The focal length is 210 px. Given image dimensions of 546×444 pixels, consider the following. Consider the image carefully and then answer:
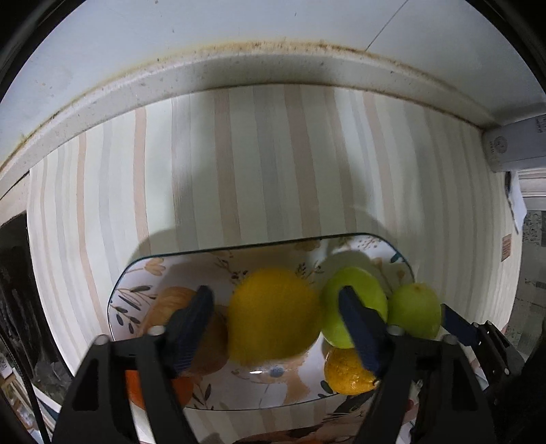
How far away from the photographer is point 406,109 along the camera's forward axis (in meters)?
0.18

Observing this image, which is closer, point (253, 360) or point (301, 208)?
point (253, 360)

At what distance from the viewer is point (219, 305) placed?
0.523 ft

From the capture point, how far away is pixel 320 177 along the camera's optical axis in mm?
170

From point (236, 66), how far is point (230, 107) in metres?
0.04

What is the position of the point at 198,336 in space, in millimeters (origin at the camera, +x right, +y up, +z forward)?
(-35, -48, 84)

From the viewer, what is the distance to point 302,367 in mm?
171

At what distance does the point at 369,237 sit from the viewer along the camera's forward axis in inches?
5.86

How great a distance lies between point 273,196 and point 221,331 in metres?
0.11

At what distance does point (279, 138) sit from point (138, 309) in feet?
0.63

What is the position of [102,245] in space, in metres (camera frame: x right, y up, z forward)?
(-0.164, -0.013, 0.150)

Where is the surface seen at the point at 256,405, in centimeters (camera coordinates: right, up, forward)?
(-1.8, -16.6, 15.0)

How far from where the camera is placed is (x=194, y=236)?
0.16 meters

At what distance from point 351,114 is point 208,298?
7.76 inches

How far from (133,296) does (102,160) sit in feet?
0.44

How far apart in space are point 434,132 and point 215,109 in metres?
0.26

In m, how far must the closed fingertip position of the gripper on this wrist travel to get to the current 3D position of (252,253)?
0.03

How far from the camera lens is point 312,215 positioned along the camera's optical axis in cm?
17.2

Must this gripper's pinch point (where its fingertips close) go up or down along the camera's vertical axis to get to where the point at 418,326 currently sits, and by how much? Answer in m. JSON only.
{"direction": "down", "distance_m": 0.034}

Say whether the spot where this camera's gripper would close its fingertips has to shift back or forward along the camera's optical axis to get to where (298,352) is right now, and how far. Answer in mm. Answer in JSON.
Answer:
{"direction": "back", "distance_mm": 21}

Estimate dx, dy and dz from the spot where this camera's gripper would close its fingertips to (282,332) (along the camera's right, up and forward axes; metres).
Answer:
(0.004, -0.019, -0.026)

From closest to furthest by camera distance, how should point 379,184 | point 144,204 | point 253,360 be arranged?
1. point 253,360
2. point 144,204
3. point 379,184

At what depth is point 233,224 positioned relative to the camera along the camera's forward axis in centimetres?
16.5

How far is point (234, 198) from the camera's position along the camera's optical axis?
163 mm

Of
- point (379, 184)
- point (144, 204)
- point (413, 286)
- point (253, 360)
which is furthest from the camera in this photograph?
point (379, 184)

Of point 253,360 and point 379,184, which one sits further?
point 379,184
